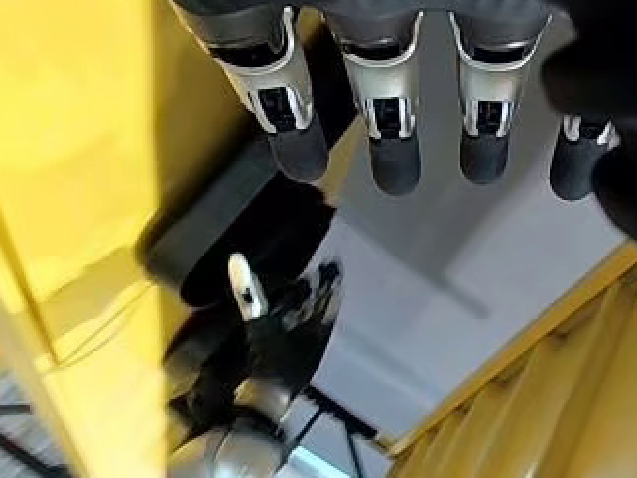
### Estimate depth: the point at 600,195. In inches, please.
Roughly 2.7 inches from the viewpoint.

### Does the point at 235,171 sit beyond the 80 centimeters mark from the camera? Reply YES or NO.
NO

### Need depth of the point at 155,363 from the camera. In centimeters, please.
Depth: 59.3 centimeters.

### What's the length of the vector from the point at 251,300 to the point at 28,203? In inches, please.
It's about 7.6 inches.

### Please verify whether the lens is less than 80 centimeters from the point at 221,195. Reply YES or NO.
YES

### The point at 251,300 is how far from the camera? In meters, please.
The point at 251,300 sits about 0.468 meters away.

